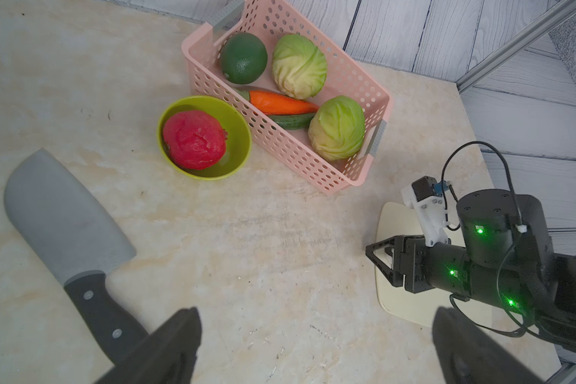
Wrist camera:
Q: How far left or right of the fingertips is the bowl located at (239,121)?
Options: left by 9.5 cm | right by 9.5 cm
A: left by 9.5 cm
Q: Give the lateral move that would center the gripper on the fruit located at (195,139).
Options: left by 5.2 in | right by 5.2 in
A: left by 5.2 in
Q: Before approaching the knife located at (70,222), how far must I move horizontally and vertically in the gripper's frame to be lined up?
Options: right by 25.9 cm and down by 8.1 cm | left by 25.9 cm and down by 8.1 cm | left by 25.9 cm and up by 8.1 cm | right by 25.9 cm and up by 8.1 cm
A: left by 25.9 cm and down by 8.1 cm
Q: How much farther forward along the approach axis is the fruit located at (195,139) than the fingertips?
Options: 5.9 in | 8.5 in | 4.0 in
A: 8.5 in
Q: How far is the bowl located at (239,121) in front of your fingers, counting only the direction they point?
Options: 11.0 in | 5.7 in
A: 11.0 in
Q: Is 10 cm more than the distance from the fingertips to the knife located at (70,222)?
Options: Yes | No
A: No
